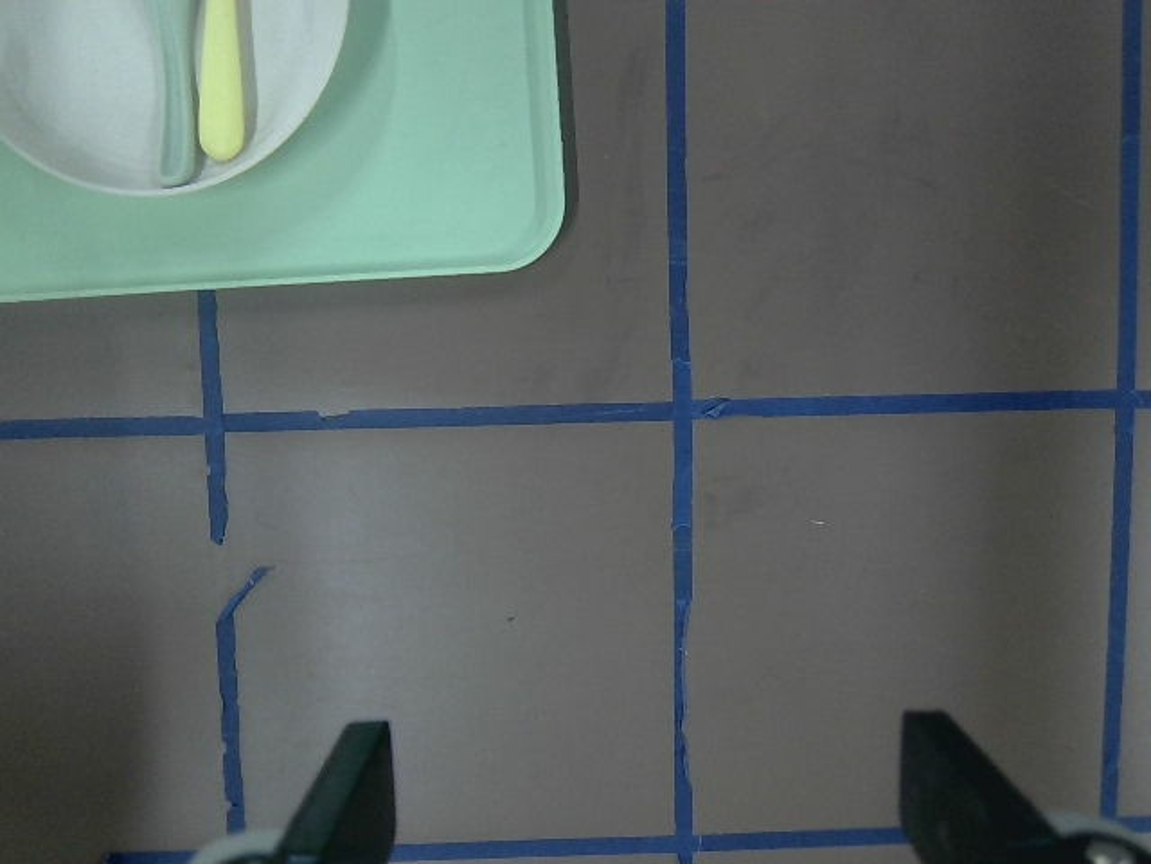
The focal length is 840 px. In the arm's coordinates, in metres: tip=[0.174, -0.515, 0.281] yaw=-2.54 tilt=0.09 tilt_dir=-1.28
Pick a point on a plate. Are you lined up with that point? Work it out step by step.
Plate: pixel (81, 72)
Spot straight below the gripper: (593, 533)
Offset right in the image ≈ -0.251 m
Offset up in the image ≈ 0.240 m
Image right, in the arm's axes = (cos(yaw), sin(yaw)) = (cos(-2.54), sin(-2.54)) = (-0.824, -0.566)
Image up, in the arm's axes = (-sin(yaw), cos(yaw)) = (0.566, -0.824)
Move = offset right × image right + offset up × image up = -0.251 × (-0.824, -0.566) + 0.240 × (0.566, -0.824) = (0.343, -0.056) m
New position = tip + move = (0.174, -0.515) + (0.343, -0.056) = (0.517, -0.571) m
Length of the move = √(0.343² + (-0.056)²) = 0.348 m
Lined up (within 0.02 m)? 0.348 ≥ 0.02, so no
